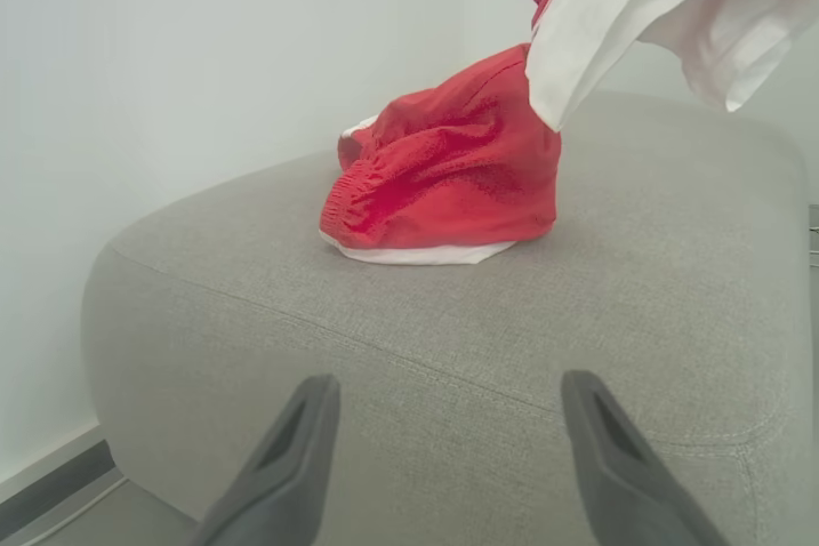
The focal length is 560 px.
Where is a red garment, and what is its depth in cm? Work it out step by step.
Location: (447, 182)
Endpoints: (322, 214), (554, 132)
Size in the image = sqrt((554 - 322)^2 + (214 - 132)^2) = 246 px
Actual size: about 15.8 cm
Depth = focal length * actual size / size in the image = 560 * 15.8 / 246 = 36.0 cm
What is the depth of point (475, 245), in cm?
37.5
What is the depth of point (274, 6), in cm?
68.7
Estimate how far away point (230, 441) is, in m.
0.400
